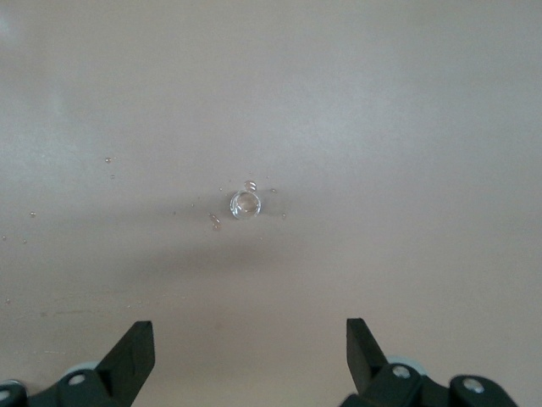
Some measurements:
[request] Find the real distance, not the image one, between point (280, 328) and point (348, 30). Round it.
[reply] Approx. 22 in
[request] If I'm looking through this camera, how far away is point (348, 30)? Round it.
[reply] Approx. 22 in
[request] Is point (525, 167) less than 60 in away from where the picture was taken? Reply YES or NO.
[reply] YES
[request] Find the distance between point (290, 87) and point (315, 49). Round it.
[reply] Approx. 3 in
